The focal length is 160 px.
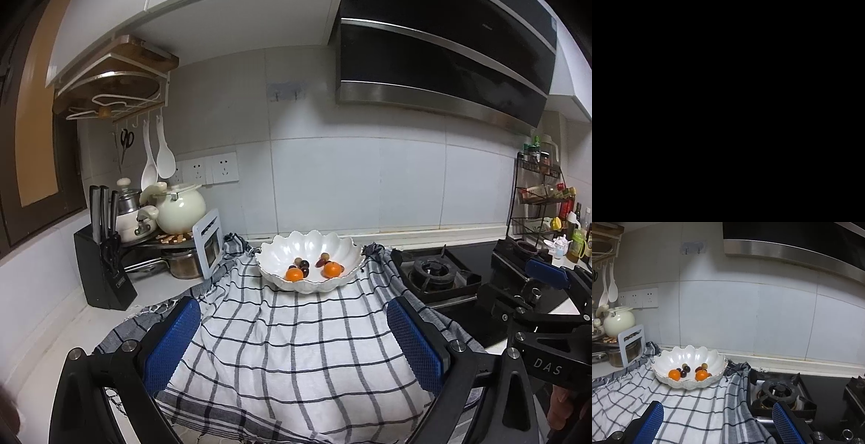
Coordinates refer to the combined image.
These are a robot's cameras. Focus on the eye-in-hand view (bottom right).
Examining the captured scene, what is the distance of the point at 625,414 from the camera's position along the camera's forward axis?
0.339m

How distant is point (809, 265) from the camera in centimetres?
54.1

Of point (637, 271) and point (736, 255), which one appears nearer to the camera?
point (736, 255)

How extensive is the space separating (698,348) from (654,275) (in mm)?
404

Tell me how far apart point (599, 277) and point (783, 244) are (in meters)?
0.811

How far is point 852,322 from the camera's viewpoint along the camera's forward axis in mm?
611

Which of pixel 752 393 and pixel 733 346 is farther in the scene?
pixel 733 346

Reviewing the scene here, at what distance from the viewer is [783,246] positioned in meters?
0.466

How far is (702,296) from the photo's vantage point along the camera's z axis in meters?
0.660

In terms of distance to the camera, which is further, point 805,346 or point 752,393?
point 805,346

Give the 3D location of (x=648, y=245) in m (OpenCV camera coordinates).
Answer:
(-0.361, -0.431, 0.606)

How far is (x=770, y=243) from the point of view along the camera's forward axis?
467mm

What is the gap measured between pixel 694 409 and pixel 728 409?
0.101m

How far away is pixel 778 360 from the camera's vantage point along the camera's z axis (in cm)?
68.7

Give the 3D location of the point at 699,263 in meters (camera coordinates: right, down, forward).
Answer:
(-0.116, -0.296, 0.622)

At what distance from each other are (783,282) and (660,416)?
645 millimetres

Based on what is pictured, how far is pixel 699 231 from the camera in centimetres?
58.0
